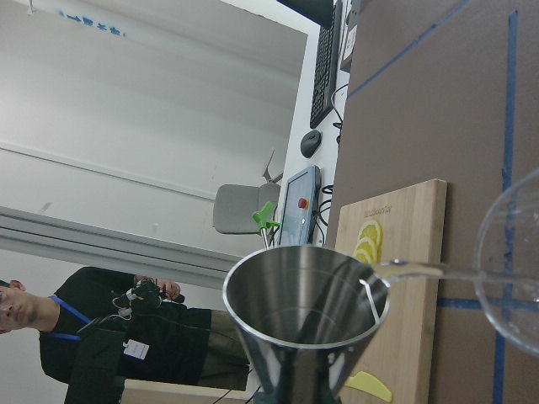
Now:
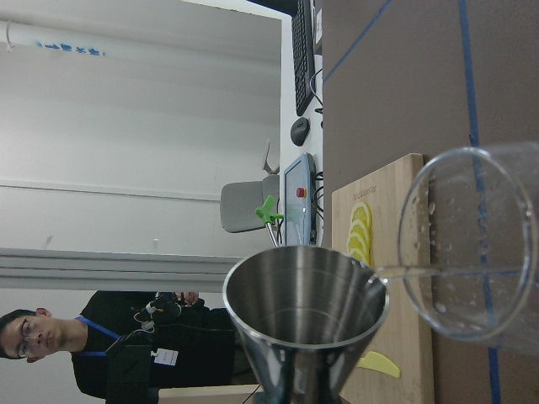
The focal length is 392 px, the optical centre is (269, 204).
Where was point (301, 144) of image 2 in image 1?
[309, 156]
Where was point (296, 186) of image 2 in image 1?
[298, 196]
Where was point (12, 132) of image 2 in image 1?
[17, 96]
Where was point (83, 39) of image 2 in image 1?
[106, 17]
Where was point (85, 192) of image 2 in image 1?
[80, 168]
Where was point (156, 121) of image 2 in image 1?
[164, 110]
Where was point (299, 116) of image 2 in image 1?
[312, 128]
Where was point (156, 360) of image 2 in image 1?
[125, 351]
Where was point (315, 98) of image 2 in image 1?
[334, 112]
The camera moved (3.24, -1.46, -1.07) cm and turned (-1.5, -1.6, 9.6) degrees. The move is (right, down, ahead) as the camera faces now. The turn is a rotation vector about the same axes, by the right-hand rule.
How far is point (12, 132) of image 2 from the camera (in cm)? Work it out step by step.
Match in image 1: (17, 96)
Lens distortion: small
Without the rotation = (17, 96) rotated by (1.5, 1.6, -9.6) degrees = (16, 129)
Shift in x = 16 - 12 = 4 px, too small to triangulate
Depth by eye ≈ 244.3 cm
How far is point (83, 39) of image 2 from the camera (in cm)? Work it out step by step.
Match in image 1: (106, 17)
Lens distortion: small
Without the rotation = (106, 17) rotated by (1.5, 1.6, -9.6) degrees = (87, 36)
Shift in x = 87 - 83 = 4 px, too small to triangulate
Depth by eye ≈ 229.8 cm
